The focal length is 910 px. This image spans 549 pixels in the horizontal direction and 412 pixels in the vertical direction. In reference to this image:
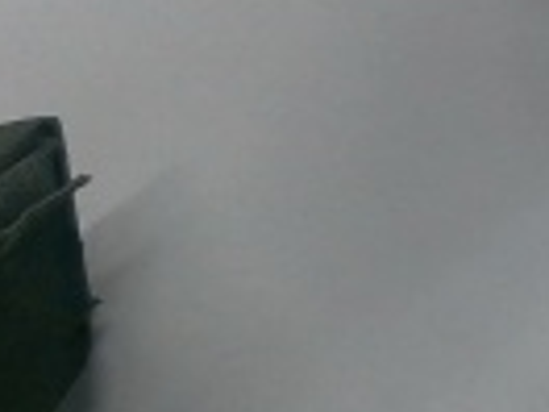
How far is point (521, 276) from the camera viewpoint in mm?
97

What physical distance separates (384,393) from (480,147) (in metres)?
0.030

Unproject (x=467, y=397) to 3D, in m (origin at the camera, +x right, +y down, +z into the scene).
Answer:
(0.020, 0.020, 0.093)

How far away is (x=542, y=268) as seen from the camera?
0.316 feet

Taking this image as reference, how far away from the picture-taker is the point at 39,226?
0.083 meters

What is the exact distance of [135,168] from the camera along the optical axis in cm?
10.9

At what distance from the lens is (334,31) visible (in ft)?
0.367

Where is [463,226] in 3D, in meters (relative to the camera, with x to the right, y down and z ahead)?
(0.021, 0.002, 0.100)

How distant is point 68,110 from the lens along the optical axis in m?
0.114

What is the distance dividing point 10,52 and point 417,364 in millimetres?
63

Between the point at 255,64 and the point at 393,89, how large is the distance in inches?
0.67

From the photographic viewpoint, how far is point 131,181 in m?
0.108

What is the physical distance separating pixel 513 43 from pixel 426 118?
0.049 feet

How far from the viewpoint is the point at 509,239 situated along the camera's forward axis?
9.8 centimetres

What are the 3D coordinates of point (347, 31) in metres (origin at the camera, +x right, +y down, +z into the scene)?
(0.009, -0.022, 0.112)

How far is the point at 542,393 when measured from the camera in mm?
92
